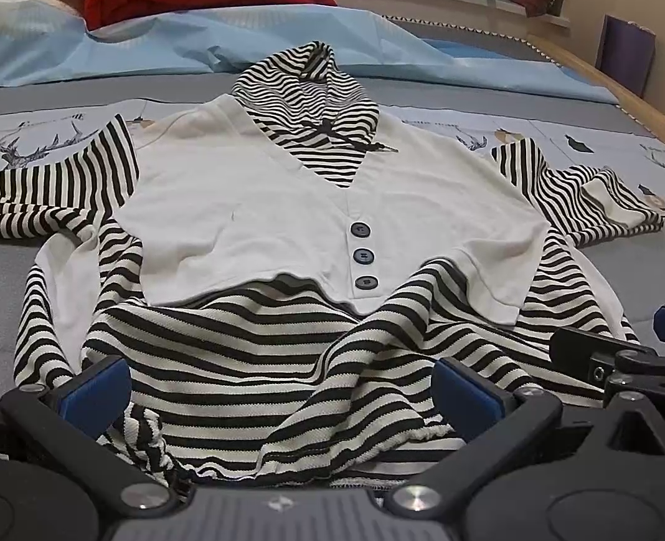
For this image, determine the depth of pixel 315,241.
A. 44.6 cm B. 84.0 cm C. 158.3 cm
A.
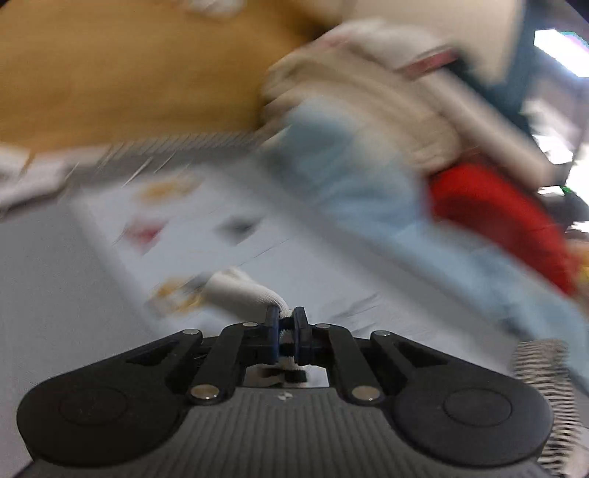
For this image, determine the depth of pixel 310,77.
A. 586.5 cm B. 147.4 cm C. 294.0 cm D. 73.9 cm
D.
